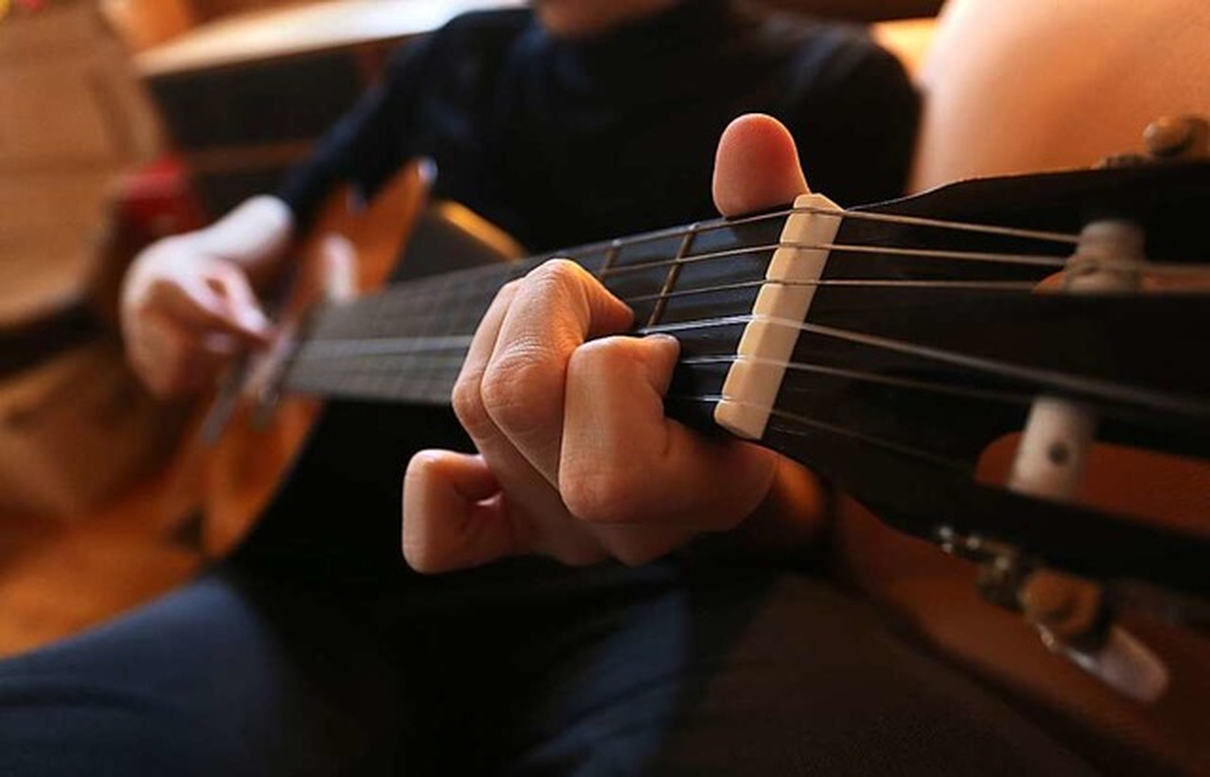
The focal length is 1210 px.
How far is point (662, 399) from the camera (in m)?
0.315
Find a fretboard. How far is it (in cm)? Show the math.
Position in the image: (454, 307)
Edges: (288, 367), (776, 246)
Size in the image = √((776 − 288)² + (367 − 246)²) = 503 px
True size ≈ 19.2 cm
Depth = focal length × true size ÷ size in the image = 1210 × 19.2 ÷ 503 = 46.2 cm
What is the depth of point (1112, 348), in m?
0.241
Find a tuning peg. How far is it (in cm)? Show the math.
Position in the image: (1091, 634)
Edges: (1027, 579), (1161, 694)
Size in the image = √((1161 − 1027)² + (694 − 579)²) = 177 px
True size ≈ 3.4 cm
Depth = focal length × true size ÷ size in the image = 1210 × 3.4 ÷ 177 = 23.2 cm
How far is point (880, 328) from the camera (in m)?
0.280
